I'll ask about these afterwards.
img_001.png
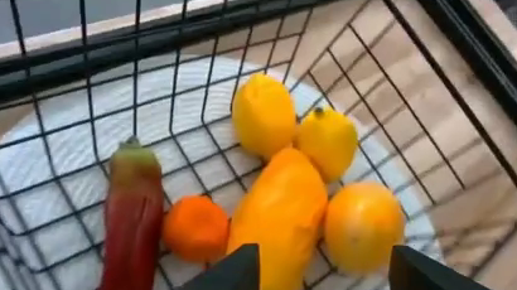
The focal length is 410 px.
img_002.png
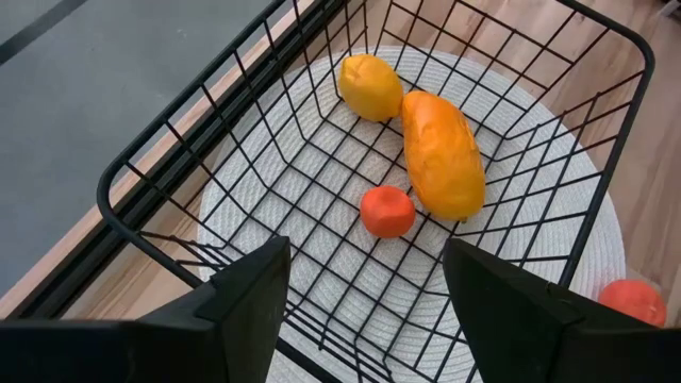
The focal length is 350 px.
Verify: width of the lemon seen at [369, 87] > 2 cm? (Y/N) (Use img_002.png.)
Y
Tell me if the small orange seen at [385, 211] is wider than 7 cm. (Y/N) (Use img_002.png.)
N
